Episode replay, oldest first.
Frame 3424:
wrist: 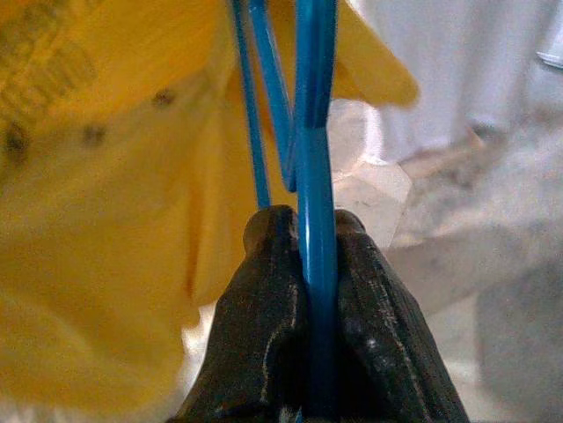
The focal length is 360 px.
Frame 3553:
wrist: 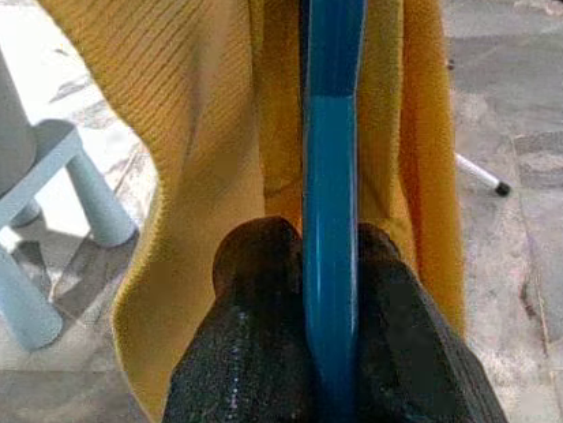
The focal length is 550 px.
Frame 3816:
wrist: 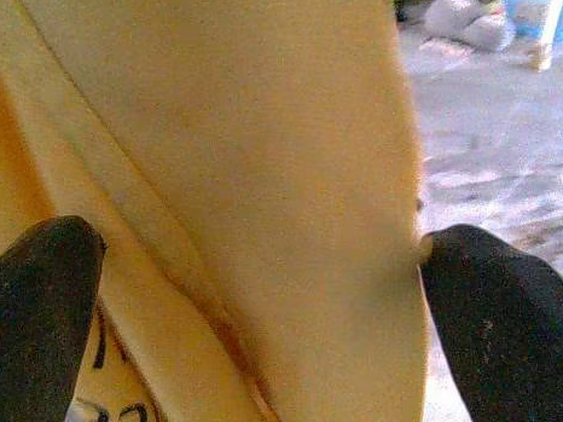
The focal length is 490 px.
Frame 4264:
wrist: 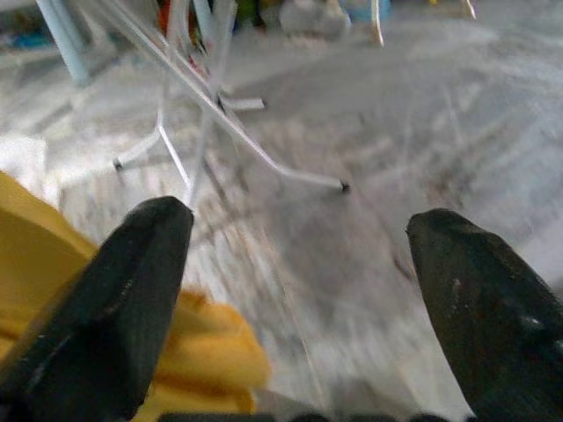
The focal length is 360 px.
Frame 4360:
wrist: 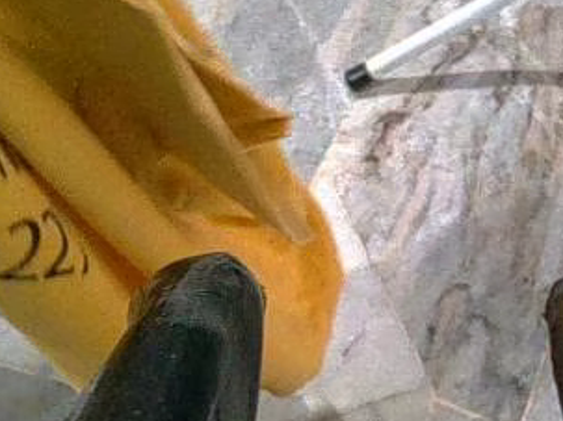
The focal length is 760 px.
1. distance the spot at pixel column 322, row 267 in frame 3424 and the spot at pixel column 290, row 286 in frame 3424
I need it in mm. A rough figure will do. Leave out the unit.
7
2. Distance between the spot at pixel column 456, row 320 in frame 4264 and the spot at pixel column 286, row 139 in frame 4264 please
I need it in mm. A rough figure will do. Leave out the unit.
1165
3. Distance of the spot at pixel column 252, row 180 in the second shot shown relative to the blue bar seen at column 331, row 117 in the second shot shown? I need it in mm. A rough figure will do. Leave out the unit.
38
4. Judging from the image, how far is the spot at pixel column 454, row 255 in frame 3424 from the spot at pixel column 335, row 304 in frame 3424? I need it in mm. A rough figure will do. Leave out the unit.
798
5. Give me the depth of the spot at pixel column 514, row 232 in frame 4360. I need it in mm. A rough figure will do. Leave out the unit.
798
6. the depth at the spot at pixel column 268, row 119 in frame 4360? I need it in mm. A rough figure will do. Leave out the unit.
264
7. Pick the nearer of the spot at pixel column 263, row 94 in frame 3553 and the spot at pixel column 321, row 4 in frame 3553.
spot at pixel column 321, row 4 in frame 3553
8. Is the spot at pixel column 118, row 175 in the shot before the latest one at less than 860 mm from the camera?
No.
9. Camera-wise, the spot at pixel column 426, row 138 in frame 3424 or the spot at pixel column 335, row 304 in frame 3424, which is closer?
spot at pixel column 335, row 304 in frame 3424
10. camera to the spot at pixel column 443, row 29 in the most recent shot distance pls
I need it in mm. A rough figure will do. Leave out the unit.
850
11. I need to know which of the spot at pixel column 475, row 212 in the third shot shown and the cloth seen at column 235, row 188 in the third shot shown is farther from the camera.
spot at pixel column 475, row 212 in the third shot shown
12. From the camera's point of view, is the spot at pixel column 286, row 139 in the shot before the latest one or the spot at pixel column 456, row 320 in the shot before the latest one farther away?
spot at pixel column 286, row 139 in the shot before the latest one
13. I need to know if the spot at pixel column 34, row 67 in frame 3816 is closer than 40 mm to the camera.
No.
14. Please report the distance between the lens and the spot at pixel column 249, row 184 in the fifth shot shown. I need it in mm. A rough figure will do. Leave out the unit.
251
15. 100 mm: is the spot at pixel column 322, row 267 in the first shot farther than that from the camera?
No.
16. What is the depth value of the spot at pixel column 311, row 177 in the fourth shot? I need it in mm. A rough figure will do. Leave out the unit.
995
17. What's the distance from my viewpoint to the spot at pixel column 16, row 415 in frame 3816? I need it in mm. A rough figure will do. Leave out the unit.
62
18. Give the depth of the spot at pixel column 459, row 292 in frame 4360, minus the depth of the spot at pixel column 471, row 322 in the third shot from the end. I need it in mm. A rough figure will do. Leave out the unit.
692
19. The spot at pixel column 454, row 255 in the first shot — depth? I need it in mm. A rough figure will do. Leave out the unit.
769
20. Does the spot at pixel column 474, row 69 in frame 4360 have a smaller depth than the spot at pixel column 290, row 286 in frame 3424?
No.
